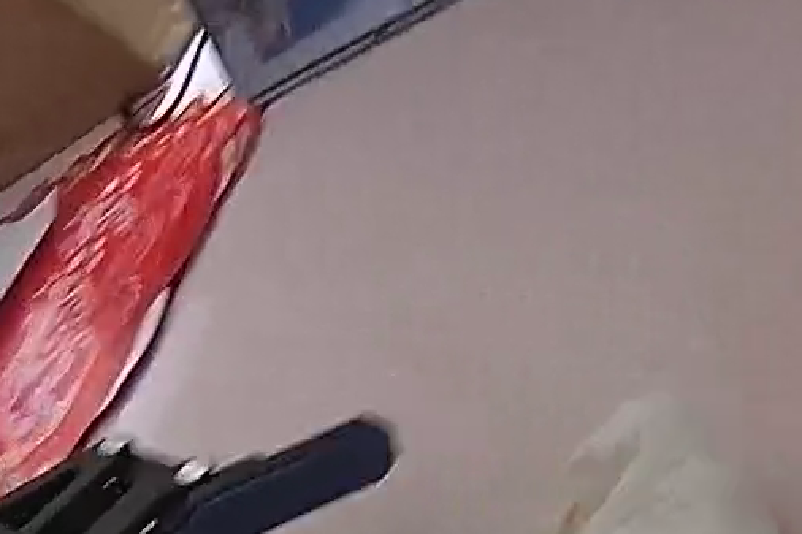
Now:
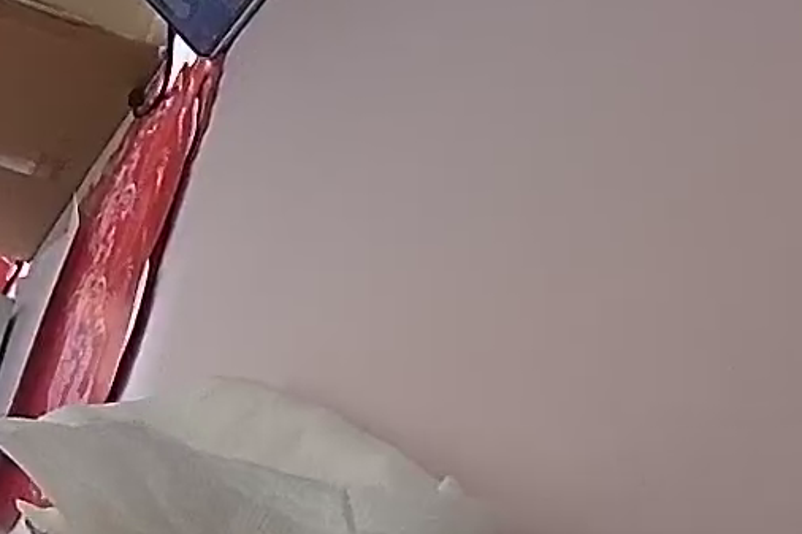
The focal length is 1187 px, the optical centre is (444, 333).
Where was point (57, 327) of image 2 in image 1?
[16, 319]
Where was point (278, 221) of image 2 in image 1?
[362, 304]
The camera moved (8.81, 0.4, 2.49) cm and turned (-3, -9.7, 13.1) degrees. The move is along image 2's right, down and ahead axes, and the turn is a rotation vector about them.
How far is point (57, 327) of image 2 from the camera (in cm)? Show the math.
Match in image 1: (16, 319)
Lens distortion: too large to triangulate
Depth by eye ≈ 67.4 cm
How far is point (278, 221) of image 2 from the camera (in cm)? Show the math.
Match in image 1: (362, 304)
Lens distortion: small
With the camera's turn undone = (362, 304) rotated by (3, 9.7, -13.1) degrees = (550, 238)
Shift in x = 550 − 278 = 272 px
Pixels from centre = 550 − 444 = 106 px
Depth = (focal length × move right − pixels from centre × move ahead) / shift = (1187 × 8.81 − 106 × 2.49) / 272 = (10457.47 − 263.94) / 272 = 10193.53 / 272 = 37.5 cm
